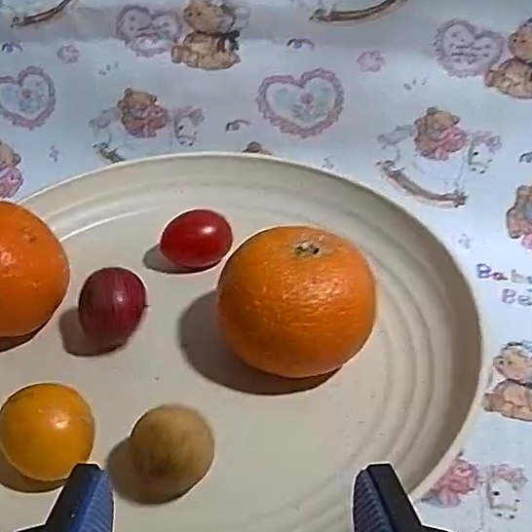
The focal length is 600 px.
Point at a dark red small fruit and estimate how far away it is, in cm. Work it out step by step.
Location: (113, 305)
Edges: (112, 267), (112, 350)
Span in the image = 350 - 267 = 83 px
Real span ≈ 2.8 cm
Depth = focal length · real span / span in the image = 600 · 2.8 / 83 = 20.2 cm
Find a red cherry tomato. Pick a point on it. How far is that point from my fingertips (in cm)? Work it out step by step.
Where the fingertips would meet: at (238, 487), depth ≈ 12.9 cm
Red cherry tomato: at (196, 239), depth ≈ 22.4 cm
Forward = object depth - fingertip depth = 22.4 - 12.9 = 9.5 cm
Right of the fingertips ≈ -1.5 cm
Down from the fingertips ≈ -6.8 cm
Distance = √(forward² + right² + down²) = √(9.5² + (-1.5)² + (-6.8)²) = 11.8 cm
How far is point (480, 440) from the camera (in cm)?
17.6
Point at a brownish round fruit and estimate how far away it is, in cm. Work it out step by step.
Location: (171, 451)
Edges: (157, 407), (187, 490)
Span in the image = √((187 - 157)² + (490 - 407)²) = 88 px
Real span ≈ 2.4 cm
Depth = focal length · real span / span in the image = 600 · 2.4 / 88 = 16.4 cm
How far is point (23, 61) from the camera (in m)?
0.25
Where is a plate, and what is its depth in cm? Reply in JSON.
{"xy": [415, 290], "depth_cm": 21.0}
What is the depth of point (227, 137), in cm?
25.8
